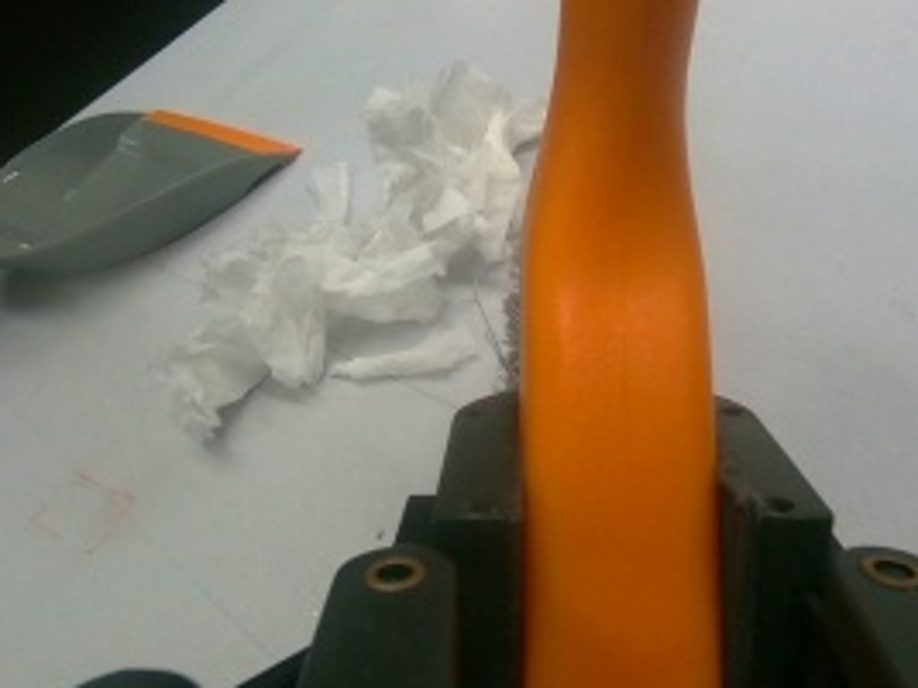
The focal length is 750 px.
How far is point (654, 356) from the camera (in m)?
0.08
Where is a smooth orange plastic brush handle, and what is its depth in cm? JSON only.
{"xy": [620, 686], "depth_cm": 7.6}
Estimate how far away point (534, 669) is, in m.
0.08
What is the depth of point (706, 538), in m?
0.08
